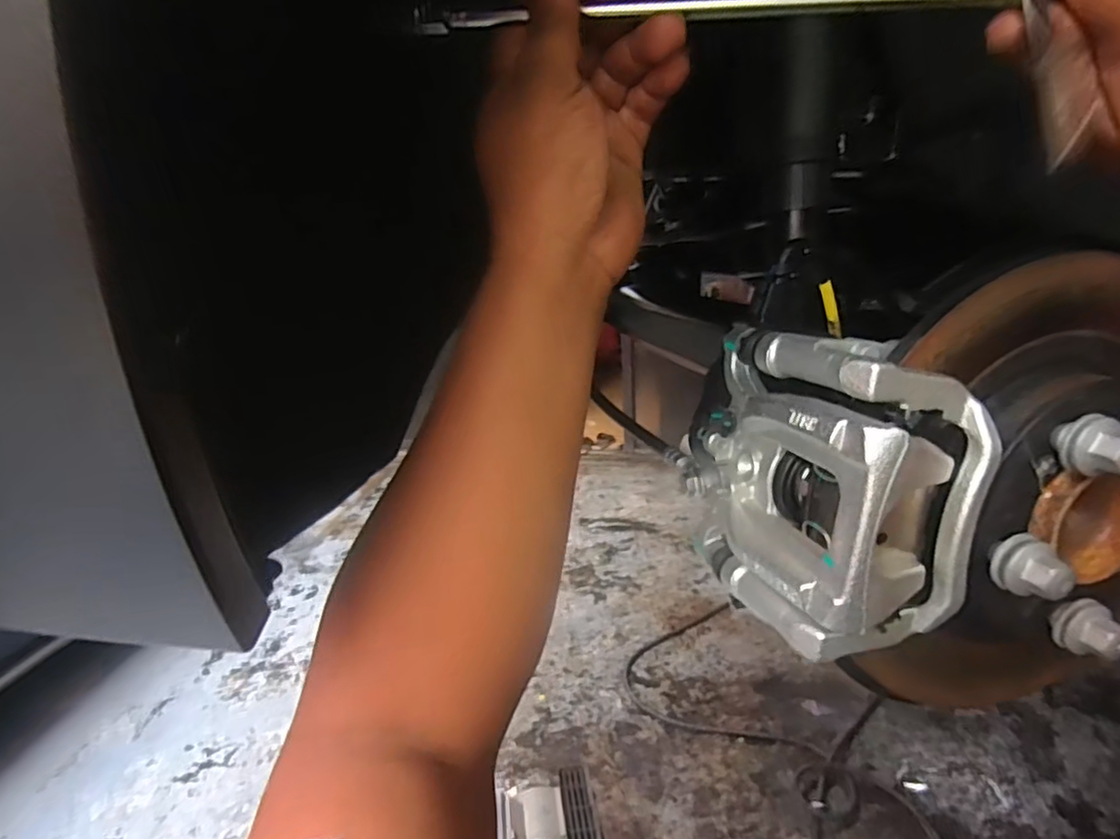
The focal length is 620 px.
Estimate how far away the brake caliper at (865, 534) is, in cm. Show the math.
Opposite edges: (830, 338), (830, 661)
Real size ≈ 17.4 cm
Size in pixels = 661 - 338 = 323 px
Depth = focal length * real size / size in pixels = 620 * 17.4 / 323 = 33.4 cm
